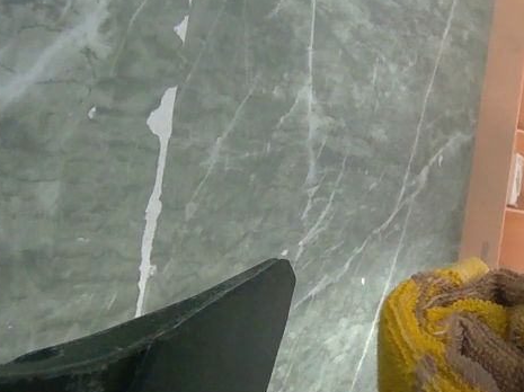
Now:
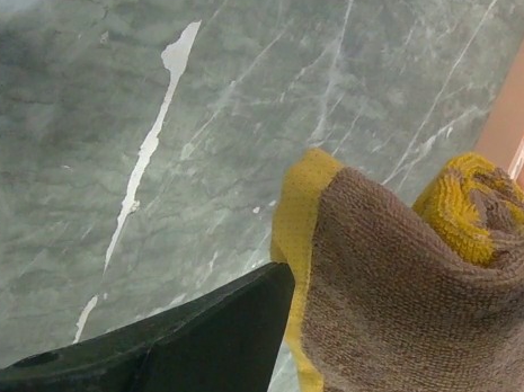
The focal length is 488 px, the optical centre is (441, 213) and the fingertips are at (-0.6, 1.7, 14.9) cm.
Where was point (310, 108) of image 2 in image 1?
[298, 154]
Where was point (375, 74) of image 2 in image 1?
[352, 114]
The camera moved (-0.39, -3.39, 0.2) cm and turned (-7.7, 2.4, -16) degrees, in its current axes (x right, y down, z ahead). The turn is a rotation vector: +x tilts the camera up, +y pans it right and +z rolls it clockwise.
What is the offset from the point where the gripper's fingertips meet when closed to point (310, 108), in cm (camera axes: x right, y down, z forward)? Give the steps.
Same point in image 1: (298, 154)
Lens distortion: small
Without the rotation = (298, 154) rotated by (7.7, -2.4, 16) degrees = (303, 43)
Shift in y = 43 - 108 = -65 px
Pixels from centre = 43 - 213 = -170 px
Depth = (focal length * move down - pixels from centre * move ahead) / shift = (488 * (-3.39) - (-170) * 0.2) / (-65) = (-1654.32 - (-34)) / (-65) = -1620.32 / (-65) = 24.9 cm
Right of the camera = (x - centre x) * depth / focal length = (310 - 441) * 24.9 / 488 = -6.7 cm
Down from the camera = (y - centre y) * depth / focal length = (108 - 213) * 24.9 / 488 = -5.4 cm
Offset = (right, down, depth) - fingertips = (-6.7, -5.4, 24.9) - (-0.6, 1.7, 14.9) = (-6.1, -7.1, 10.0) cm
Between the fingers? no
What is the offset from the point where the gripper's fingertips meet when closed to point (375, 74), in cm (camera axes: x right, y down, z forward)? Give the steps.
Same point in image 1: (352, 114)
Lens distortion: small
Without the rotation = (352, 114) rotated by (7.7, -2.4, 16) degrees = (369, 18)
Shift in y = 18 - 74 = -56 px
Pixels from centre = 18 - 213 = -195 px
Depth = (focal length * move down - pixels from centre * move ahead) / shift = (488 * (-3.39) - (-195) * 0.2) / (-56) = (-1654.32 - (-39)) / (-56) = -1615.32 / (-56) = 28.8 cm
Right of the camera = (x - centre x) * depth / focal length = (375 - 441) * 28.8 / 488 = -3.9 cm
Down from the camera = (y - centre y) * depth / focal length = (74 - 213) * 28.8 / 488 = -8.2 cm
Offset = (right, down, depth) - fingertips = (-3.9, -8.2, 28.8) - (-0.6, 1.7, 14.9) = (-3.3, -9.9, 13.9) cm
Between the fingers? no
